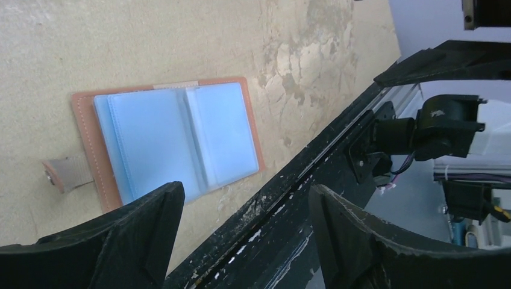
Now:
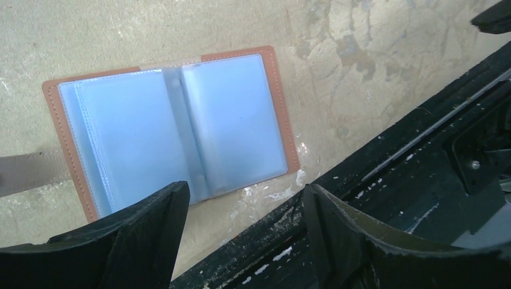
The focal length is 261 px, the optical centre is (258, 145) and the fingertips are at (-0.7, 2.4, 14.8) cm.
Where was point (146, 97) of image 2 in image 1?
[163, 111]
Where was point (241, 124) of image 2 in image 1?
[229, 135]
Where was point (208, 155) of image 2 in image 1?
[205, 159]
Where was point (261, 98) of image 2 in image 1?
[241, 115]
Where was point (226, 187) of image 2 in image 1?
[217, 184]
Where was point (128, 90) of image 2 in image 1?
[150, 105]
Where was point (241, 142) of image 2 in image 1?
[228, 148]
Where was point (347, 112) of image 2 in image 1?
[290, 128]
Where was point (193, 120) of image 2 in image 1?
[194, 131]
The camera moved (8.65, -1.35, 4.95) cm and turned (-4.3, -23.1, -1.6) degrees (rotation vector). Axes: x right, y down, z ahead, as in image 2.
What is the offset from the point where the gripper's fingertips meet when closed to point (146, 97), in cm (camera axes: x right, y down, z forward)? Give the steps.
Match in image 1: (163, 111)
Lens distortion: small
With the camera's turn undone = (163, 111) rotated by (4.3, 23.1, 1.6) degrees = (273, 92)
Parallax in x = 273 - 146 = 127 px
Pixels from centre = 273 - 258 = 15 px
Depth = (focal length * move right - pixels from centre * move ahead) / parallax = (261 * 8.65 - 15 * 4.95) / 127 = (2257.65 - 74.25) / 127 = 2183.4 / 127 = 17.2 cm
Right of the camera = (x - centre x) * depth / focal length = (146 - 258) * 17.2 / 261 = -7.4 cm
Down from the camera = (y - centre y) * depth / focal length = (97 - 145) * 17.2 / 261 = -3.2 cm
From the fingertips = (right, down, depth) - fingertips = (-7.4, -3.2, 17.2) - (-0.7, 2.4, 14.8) = (-6.7, -5.6, 2.4) cm
Between the fingers? no
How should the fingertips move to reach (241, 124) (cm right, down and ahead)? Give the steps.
Match in image 1: (229, 135)
Lens distortion: small
With the camera's turn undone = (229, 135) rotated by (4.3, 23.1, 1.6) degrees = (337, 115)
Parallax in x = 337 - 241 = 96 px
Pixels from centre = 337 - 258 = 79 px
Depth = (focal length * move right - pixels from centre * move ahead) / parallax = (261 * 8.65 - 79 * 4.95) / 96 = (2257.65 - 391.05) / 96 = 1866.6 / 96 = 19.4 cm
Right of the camera = (x - centre x) * depth / focal length = (241 - 258) * 19.4 / 261 = -1.3 cm
Down from the camera = (y - centre y) * depth / focal length = (124 - 145) * 19.4 / 261 = -1.6 cm
From the fingertips = (right, down, depth) - fingertips = (-1.3, -1.6, 19.4) - (-0.7, 2.4, 14.8) = (-0.6, -4.0, 4.6) cm
Between the fingers? no
